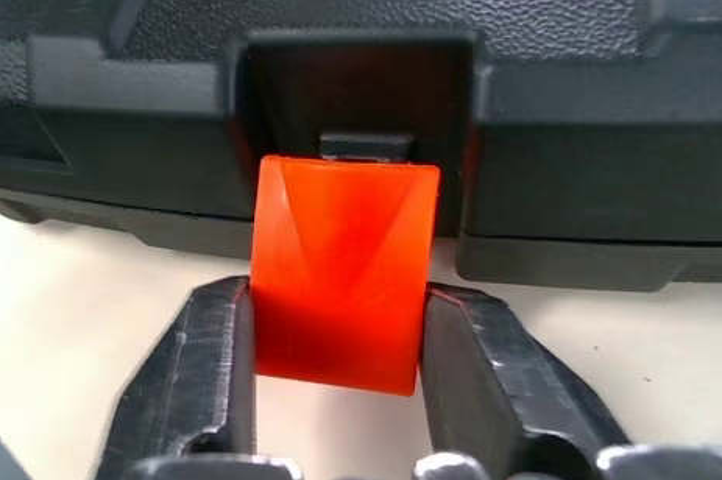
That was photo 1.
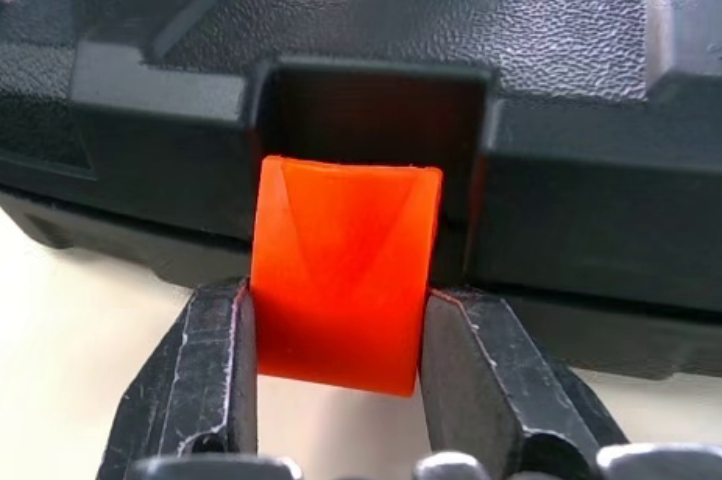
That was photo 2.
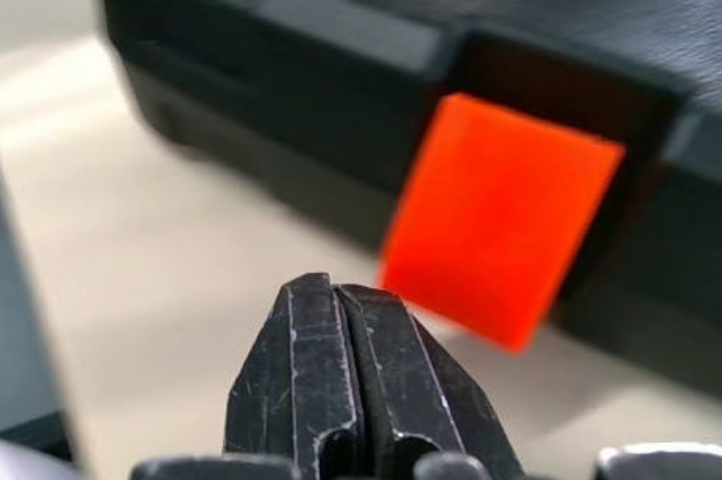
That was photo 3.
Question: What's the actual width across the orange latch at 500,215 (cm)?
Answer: about 3.1 centimetres

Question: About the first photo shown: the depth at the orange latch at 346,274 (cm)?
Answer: about 10.2 centimetres

